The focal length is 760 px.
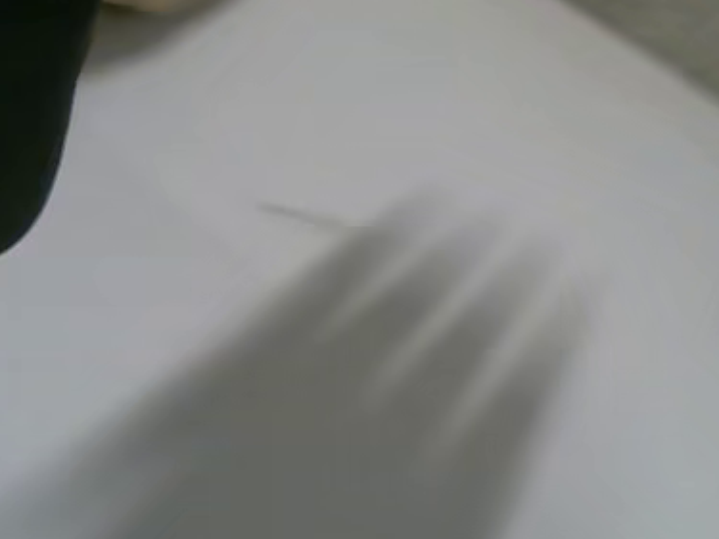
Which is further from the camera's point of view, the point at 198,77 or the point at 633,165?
the point at 633,165

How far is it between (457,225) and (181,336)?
137mm

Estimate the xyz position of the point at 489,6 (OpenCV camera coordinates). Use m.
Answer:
(0.101, -0.203, 0.563)

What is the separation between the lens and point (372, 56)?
0.403 meters

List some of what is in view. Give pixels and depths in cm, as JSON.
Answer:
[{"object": "white table", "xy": [457, 119], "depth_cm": 38.9}]

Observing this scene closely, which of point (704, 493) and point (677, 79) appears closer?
point (704, 493)

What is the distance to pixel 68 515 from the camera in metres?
0.173

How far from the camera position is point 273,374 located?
0.726 feet

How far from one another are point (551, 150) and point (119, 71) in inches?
9.03

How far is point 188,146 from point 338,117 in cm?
8.1

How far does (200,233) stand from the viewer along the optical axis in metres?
0.251

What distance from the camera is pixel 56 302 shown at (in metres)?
0.210

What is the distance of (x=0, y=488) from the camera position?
17.2cm

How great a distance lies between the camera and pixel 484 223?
324mm

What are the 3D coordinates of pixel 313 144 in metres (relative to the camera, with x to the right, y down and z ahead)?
(-0.019, -0.052, 0.315)

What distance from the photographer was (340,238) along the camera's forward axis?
0.910ft

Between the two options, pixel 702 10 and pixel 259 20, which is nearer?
pixel 259 20

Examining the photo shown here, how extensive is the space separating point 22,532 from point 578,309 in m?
0.214
